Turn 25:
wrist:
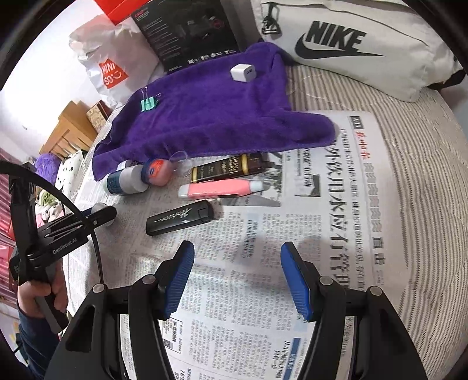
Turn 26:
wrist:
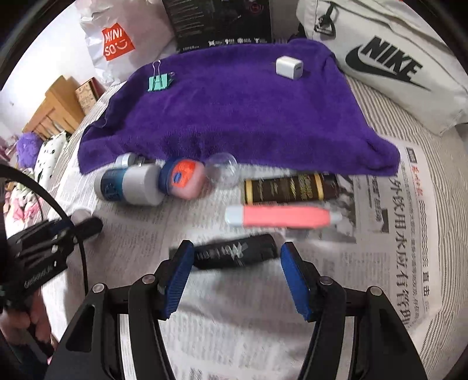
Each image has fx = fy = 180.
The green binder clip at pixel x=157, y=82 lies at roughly 228 mm from the camera.
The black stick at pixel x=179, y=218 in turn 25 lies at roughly 170 mm from the camera.
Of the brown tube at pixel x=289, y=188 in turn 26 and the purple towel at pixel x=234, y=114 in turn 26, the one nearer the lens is the brown tube.
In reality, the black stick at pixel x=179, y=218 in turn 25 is 21 mm wide.
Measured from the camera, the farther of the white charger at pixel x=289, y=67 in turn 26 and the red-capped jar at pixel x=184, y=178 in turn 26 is the white charger.
